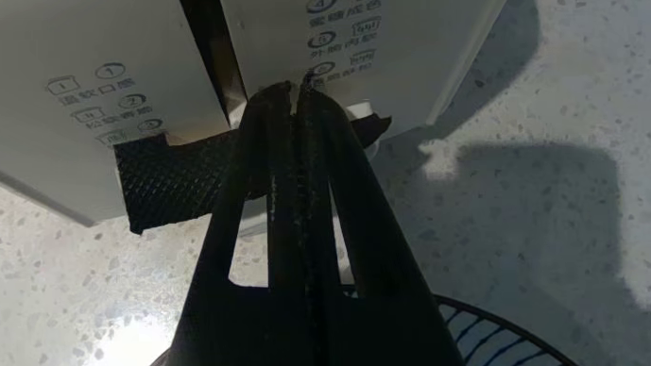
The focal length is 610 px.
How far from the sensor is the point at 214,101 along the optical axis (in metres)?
0.124

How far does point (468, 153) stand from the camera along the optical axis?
226 mm

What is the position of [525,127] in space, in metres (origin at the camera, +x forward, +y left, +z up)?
(0.229, -0.070, 0.020)

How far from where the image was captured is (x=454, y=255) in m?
0.219

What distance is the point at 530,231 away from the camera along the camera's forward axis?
0.727 ft

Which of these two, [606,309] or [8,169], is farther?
[606,309]

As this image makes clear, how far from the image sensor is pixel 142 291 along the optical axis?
0.682 feet

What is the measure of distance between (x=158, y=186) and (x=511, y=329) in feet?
0.360

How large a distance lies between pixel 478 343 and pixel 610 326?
5.2 cm

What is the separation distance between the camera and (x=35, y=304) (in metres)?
0.205

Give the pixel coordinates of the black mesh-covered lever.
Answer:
(169,176)

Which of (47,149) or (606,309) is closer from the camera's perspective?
(47,149)

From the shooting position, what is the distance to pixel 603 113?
23.1 centimetres

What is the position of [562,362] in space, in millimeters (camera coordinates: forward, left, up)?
(185, -64, -49)

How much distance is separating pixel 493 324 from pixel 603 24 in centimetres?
12.2

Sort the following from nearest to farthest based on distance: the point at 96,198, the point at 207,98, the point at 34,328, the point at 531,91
the point at 207,98
the point at 96,198
the point at 34,328
the point at 531,91

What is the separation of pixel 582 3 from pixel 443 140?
0.249 feet

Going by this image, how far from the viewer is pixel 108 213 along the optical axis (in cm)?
18.4
